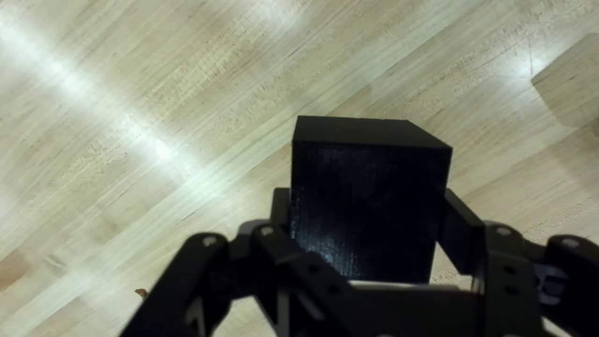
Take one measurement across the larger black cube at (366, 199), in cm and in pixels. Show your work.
Physical size: about 6.4 cm
Opposite edges: (290, 195), (442, 203)
Size in the image = sqrt((442 - 290)^2 + (203 - 195)^2) = 152 px
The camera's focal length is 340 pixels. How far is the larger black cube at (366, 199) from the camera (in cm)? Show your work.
Depth = focal length * physical size / size in the image = 340 * 6.4 / 152 = 14.3 cm
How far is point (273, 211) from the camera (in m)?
0.135
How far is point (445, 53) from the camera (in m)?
0.267
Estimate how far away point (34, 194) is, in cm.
33.3
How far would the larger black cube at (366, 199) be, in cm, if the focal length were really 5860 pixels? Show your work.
Depth = focal length * physical size / size in the image = 5860 * 6.4 / 152 = 246.7 cm
